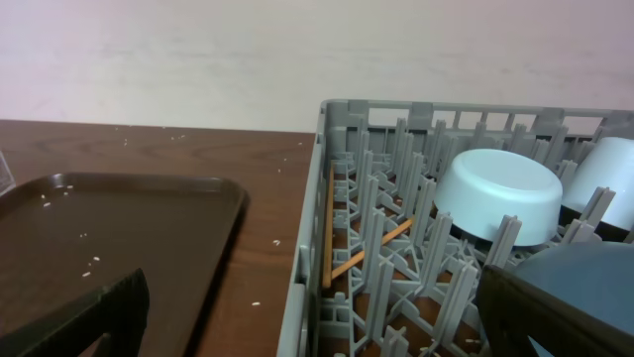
fingers to the grey rack at x=353, y=147 how far
Report lengths in inches. No need to be exact.
Answer: 17 in
How far off is the brown serving tray at x=149, y=222 from the hand's fingertips, in inches? No need to be exact.
Answer: 14 in
